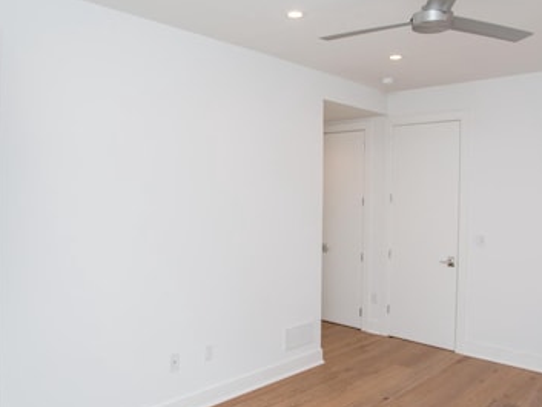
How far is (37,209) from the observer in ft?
8.45

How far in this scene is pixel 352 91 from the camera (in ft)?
15.5

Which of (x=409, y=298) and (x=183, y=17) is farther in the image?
(x=409, y=298)

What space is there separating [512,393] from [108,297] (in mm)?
3161

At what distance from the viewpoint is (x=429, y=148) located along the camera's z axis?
5.02 m

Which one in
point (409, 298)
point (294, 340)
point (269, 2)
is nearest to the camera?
point (269, 2)

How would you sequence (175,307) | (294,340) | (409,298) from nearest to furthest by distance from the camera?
(175,307)
(294,340)
(409,298)

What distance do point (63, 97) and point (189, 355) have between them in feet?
6.22

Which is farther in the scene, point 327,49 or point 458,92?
point 458,92

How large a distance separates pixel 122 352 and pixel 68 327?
403 millimetres

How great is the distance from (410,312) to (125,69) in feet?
12.5

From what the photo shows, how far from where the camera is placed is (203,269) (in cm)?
342

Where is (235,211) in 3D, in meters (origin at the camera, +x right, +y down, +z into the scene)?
(-0.27, 0.06, 3.65)

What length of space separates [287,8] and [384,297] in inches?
138

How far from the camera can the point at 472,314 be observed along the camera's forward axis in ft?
15.6

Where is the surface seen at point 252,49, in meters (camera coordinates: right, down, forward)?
(-0.15, -1.19, 3.71)

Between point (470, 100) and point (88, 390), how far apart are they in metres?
4.16

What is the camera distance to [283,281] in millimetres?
4063

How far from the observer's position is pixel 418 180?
5084 millimetres

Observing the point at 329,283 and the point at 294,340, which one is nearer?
the point at 294,340

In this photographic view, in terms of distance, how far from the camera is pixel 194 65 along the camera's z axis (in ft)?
10.9

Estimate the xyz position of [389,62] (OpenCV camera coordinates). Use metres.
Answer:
(0.97, -1.17, 4.00)

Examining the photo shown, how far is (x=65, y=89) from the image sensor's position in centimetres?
268
